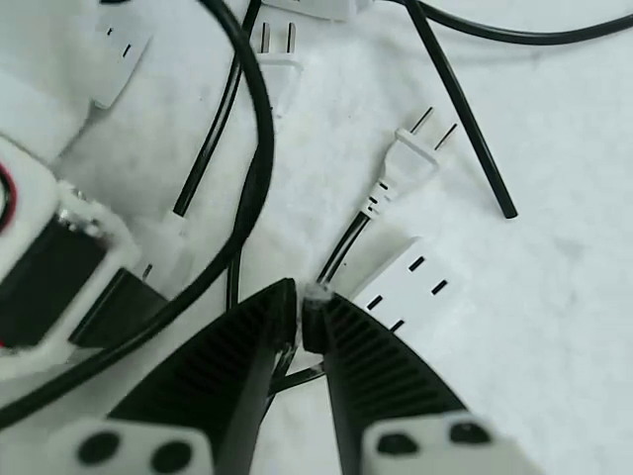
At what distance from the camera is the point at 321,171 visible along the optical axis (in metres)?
0.200

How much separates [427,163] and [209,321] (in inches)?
4.55

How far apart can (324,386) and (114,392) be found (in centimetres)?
9.4

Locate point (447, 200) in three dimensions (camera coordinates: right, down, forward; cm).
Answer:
(5.7, -1.3, 18.9)

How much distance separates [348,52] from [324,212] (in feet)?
0.246

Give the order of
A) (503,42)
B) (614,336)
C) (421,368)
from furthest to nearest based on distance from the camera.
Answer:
(503,42) > (614,336) > (421,368)

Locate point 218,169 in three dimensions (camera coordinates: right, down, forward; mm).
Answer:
(-43, -28, 208)

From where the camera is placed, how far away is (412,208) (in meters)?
0.191

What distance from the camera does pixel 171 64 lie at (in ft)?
0.724

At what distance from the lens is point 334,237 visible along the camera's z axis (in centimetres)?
19.4

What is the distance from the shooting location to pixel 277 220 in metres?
0.200

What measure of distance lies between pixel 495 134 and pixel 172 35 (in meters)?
0.160

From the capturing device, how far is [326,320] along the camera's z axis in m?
0.119

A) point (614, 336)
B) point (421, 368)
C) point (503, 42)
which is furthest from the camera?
point (503, 42)

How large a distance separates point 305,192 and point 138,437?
14.0cm

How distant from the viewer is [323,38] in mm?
209

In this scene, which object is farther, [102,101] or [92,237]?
[102,101]

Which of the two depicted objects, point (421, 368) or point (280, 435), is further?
point (280, 435)

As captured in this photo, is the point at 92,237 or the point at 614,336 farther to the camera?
the point at 614,336

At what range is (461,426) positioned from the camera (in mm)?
75

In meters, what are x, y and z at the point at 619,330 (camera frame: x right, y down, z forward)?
(0.117, 0.038, 0.171)

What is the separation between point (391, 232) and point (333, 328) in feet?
0.279

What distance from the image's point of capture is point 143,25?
0.222 metres
